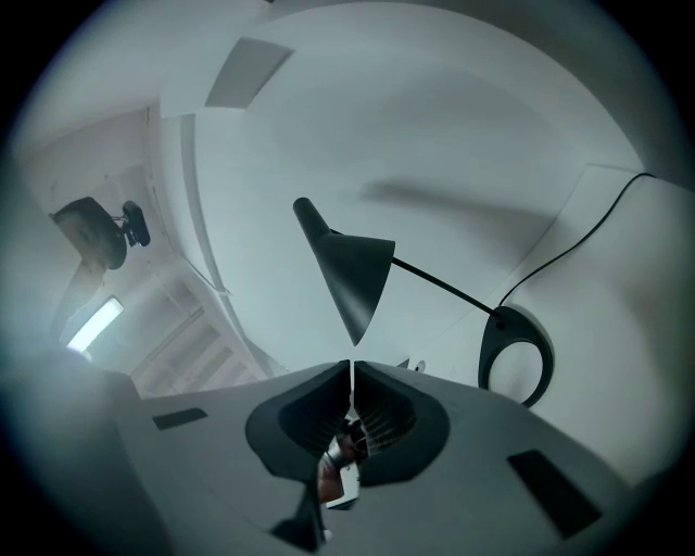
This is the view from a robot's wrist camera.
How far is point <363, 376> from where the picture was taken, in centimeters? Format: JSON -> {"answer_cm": 8.8}
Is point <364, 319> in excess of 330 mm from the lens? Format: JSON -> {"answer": false}
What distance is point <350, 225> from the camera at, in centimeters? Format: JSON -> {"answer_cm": 40.1}
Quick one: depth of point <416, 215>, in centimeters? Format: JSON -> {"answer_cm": 32.2}
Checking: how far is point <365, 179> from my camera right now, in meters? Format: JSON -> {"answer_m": 0.322}
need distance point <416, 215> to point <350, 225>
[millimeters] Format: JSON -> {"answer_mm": 162}
